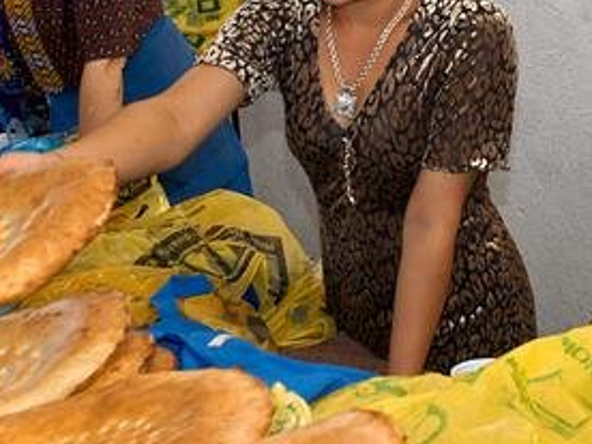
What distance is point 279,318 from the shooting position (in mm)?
2477

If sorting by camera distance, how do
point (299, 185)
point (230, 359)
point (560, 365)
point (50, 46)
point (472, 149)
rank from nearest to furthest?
point (560, 365)
point (230, 359)
point (472, 149)
point (50, 46)
point (299, 185)

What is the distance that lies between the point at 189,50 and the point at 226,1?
1.02 meters

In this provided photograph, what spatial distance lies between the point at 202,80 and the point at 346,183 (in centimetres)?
33

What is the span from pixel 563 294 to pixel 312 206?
1.22 meters

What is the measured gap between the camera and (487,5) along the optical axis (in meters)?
2.29

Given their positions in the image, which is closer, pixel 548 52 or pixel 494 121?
pixel 494 121

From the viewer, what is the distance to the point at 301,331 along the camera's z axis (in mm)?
2498

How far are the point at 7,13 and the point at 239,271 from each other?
3.42ft

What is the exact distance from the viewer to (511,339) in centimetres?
251

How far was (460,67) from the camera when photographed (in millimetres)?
2208

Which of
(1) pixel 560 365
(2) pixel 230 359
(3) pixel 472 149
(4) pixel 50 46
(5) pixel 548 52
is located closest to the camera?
(1) pixel 560 365

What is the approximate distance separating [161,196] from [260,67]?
50 cm

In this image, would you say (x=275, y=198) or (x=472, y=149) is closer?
(x=472, y=149)

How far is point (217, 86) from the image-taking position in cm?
233

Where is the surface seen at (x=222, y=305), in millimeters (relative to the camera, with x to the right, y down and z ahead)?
(-128, 145, 2239)

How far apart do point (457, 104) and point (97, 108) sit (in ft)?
3.14

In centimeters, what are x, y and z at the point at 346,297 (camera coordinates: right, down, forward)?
(10, 15, 248)

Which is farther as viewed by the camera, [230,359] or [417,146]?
[417,146]

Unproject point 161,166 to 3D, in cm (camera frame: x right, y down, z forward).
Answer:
(-23, -10, 225)

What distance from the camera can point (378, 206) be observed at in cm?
238

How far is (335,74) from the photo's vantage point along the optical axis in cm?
233

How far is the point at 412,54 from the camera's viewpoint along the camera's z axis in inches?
88.3
